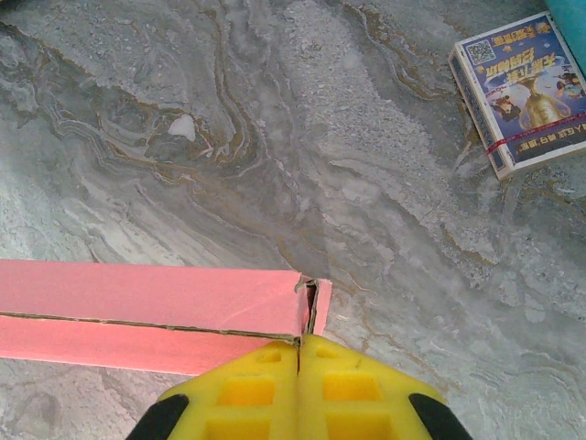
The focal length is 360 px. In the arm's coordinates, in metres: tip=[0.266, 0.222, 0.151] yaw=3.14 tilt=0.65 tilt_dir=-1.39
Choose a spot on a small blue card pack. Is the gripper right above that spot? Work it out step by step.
Small blue card pack: at (522, 92)
Spot straight below the gripper: (327, 318)
Gap right in the image ≈ 0.123 m
Gap up in the image ≈ 0.131 m
Image right, in the arm's axes = (cos(yaw), sin(yaw)) = (cos(3.14), sin(3.14)) = (-1.000, 0.002)
Image up, in the arm's axes = (-sin(yaw), cos(yaw)) = (-0.002, -1.000)
Move = gap right × image right + gap up × image up = 0.123 × (-1.000, 0.002) + 0.131 × (-0.002, -1.000) = (-0.123, -0.131) m
Target = tip + move = (0.266, 0.222) + (-0.123, -0.131) = (0.143, 0.091) m
Length of the move = √((-0.123)² + (-0.131)²) = 0.180 m
Lined up (within 0.02 m)? 0.180 ≥ 0.02, so no
